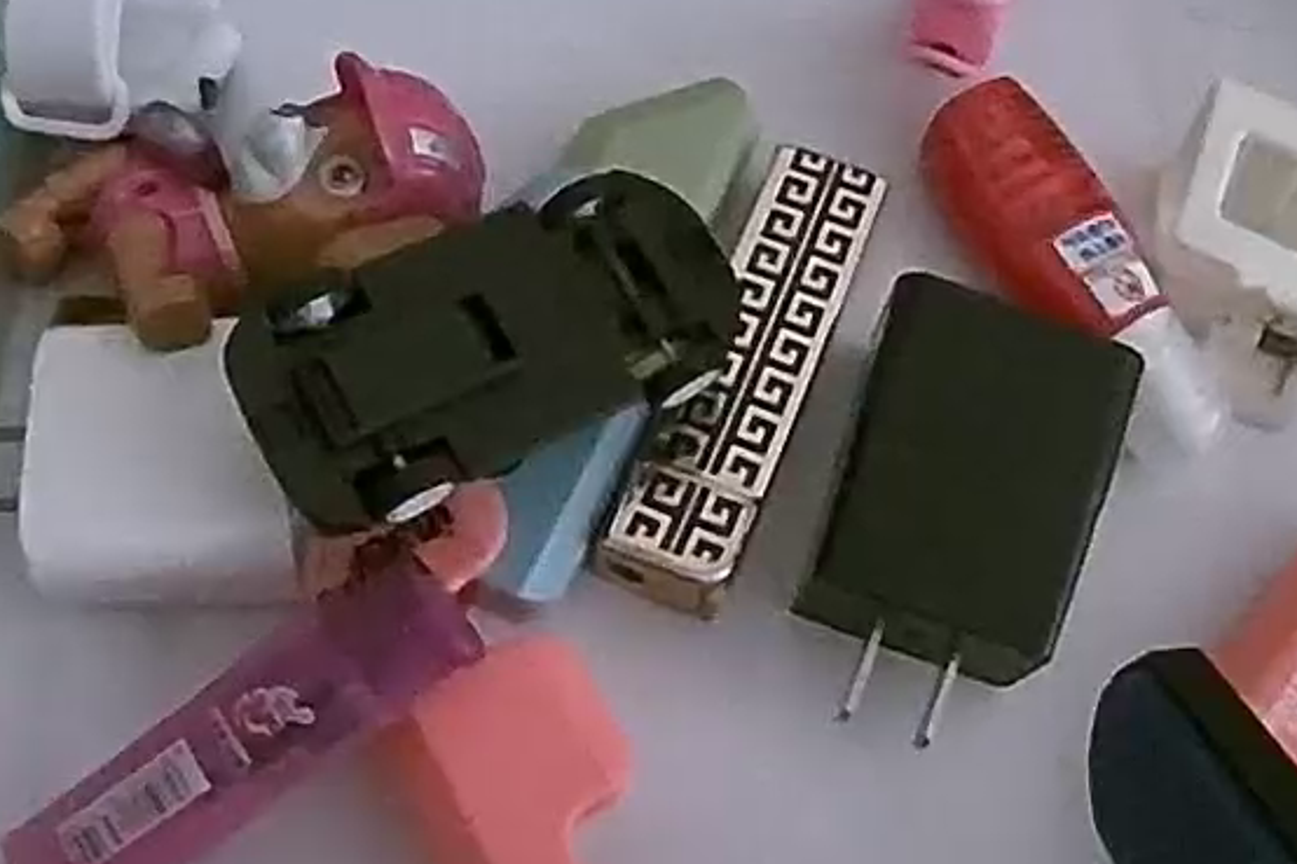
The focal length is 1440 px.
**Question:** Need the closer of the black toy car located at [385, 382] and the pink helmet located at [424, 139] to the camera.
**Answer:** black toy car

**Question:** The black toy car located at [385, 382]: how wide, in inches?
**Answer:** 1.3

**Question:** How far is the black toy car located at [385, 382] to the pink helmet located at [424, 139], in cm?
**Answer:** 5.0

